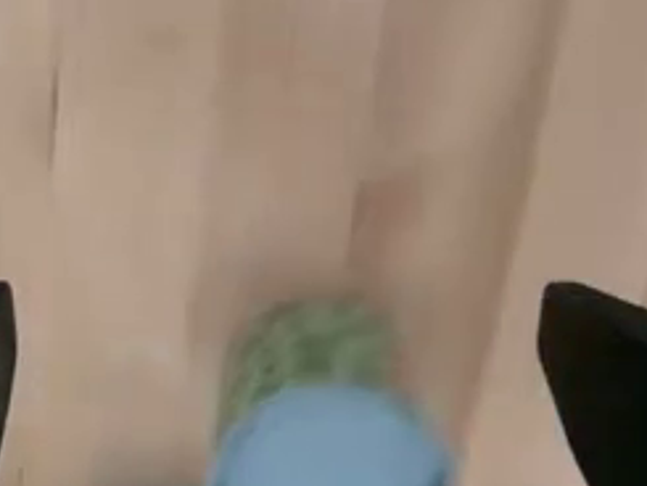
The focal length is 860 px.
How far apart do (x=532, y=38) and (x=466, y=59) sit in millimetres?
19

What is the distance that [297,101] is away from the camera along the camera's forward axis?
0.246 metres

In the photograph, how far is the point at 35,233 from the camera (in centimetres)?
25.0

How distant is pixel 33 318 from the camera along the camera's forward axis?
25.7 centimetres

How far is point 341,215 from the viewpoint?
0.841ft

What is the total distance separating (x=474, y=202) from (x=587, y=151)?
1.38 inches

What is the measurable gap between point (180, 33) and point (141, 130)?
0.101 ft

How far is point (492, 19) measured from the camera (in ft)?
0.802

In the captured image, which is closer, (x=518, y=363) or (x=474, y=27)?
(x=474, y=27)

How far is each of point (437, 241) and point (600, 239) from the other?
48mm

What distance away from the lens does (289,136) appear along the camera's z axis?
0.248 m

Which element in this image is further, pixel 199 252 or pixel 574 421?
pixel 199 252

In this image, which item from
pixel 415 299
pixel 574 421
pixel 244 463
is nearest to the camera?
pixel 574 421

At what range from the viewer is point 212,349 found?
0.868 ft

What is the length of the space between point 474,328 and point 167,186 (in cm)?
10.2

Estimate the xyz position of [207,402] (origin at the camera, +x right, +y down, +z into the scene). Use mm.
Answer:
(-37, 50, 270)

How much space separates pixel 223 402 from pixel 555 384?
16.8cm

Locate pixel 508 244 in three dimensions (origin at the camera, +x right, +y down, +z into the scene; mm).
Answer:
(53, 0, 263)

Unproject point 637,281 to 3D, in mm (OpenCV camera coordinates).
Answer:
(92, 11, 269)

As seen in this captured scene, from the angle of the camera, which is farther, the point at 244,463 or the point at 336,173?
the point at 336,173

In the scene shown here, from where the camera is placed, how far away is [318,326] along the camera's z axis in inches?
10.00

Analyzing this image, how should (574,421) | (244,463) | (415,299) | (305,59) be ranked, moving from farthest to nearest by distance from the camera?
1. (415,299)
2. (305,59)
3. (244,463)
4. (574,421)

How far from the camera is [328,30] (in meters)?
0.241
